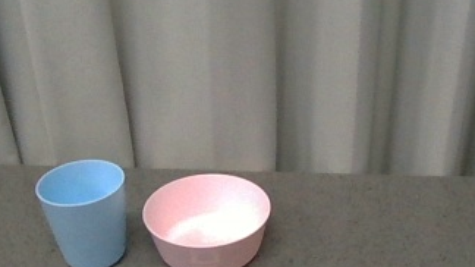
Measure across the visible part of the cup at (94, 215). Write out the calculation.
Real size: about 6.7 cm
Edges: (46, 215), (125, 215)
Apparent size = 125 - 46 = 79 px
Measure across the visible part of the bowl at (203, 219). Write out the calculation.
Real size: about 11.2 cm
Edges: (145, 225), (264, 225)
Apparent size = 264 - 145 = 119 px
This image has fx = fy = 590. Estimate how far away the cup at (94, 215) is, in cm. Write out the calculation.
Distance from the camera = focal length * real size / apparent size = 590 * 6.7 / 79 = 50.0 cm
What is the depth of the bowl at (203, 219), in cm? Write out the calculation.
Distance from the camera = focal length * real size / apparent size = 590 * 11.2 / 119 = 55.5 cm
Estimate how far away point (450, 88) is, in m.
0.639
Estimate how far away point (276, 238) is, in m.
0.580
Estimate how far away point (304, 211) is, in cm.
61.8
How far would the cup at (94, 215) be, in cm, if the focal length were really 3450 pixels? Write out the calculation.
Distance from the camera = focal length * real size / apparent size = 3450 * 6.7 / 79 = 292.6 cm
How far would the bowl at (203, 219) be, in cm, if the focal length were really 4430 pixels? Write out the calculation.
Distance from the camera = focal length * real size / apparent size = 4430 * 11.2 / 119 = 416.9 cm
